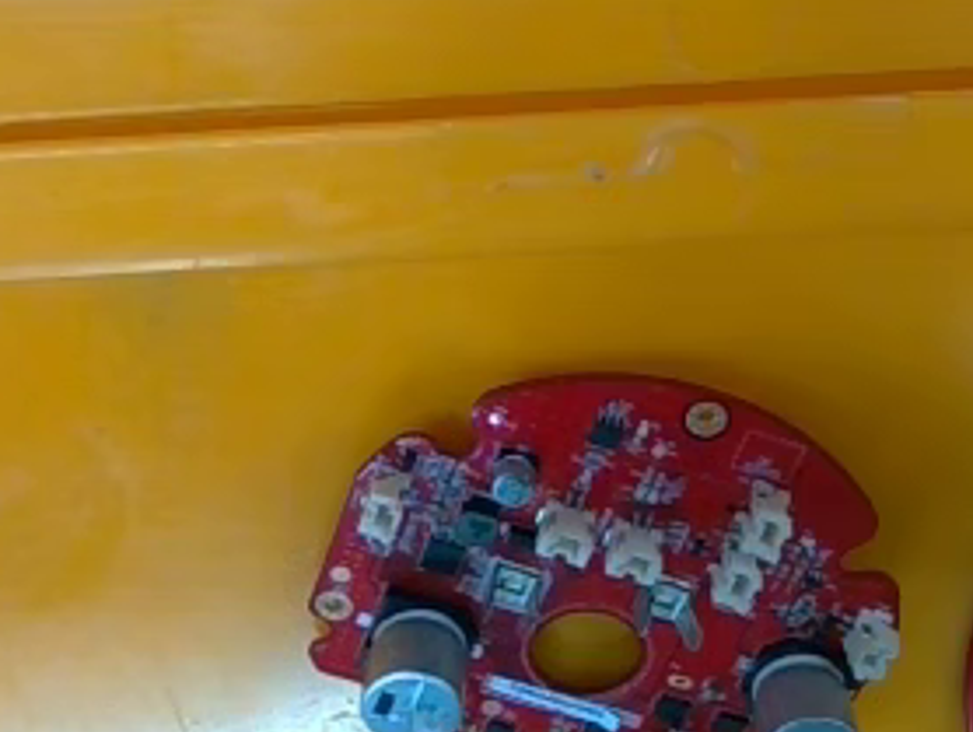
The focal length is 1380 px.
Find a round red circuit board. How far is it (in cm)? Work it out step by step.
Location: (719, 537)
Endpoints: (316, 591), (894, 591)
Span in the image = 894 - 316 = 578 px
True span: about 9.4 cm
Depth = focal length * true span / span in the image = 1380 * 9.4 / 578 = 22.4 cm
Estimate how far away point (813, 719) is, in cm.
21.8
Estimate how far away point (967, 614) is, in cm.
23.9
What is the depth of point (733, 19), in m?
0.137
